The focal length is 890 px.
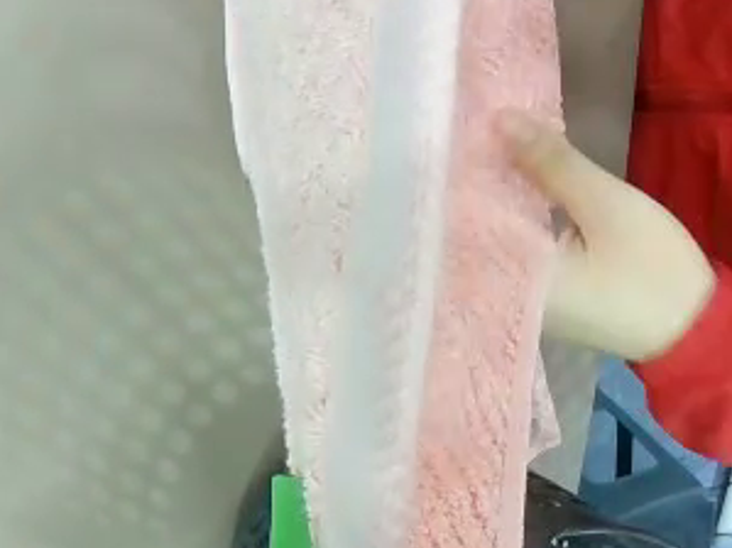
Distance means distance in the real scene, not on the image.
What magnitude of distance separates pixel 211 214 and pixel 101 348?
9.8 cm

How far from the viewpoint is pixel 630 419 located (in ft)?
5.30

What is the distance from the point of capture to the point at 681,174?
21.56 inches

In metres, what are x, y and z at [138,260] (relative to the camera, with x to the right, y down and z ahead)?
(-0.126, -0.008, 0.479)

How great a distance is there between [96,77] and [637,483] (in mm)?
1233

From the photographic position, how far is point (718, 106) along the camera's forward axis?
508mm

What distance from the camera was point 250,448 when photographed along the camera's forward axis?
0.53 m

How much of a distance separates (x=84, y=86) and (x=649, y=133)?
1.196 ft

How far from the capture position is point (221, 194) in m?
0.49

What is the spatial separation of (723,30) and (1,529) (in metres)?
0.53

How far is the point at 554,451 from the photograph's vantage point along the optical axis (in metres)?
0.62

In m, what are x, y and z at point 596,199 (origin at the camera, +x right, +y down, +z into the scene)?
(0.095, -0.031, 0.357)

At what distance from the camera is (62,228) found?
459 millimetres

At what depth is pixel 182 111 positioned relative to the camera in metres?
0.47

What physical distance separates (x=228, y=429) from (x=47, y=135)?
20.4 centimetres

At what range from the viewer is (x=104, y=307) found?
1.565 feet

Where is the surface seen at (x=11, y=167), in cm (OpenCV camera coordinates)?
(-18.7, -5.8, 44.1)
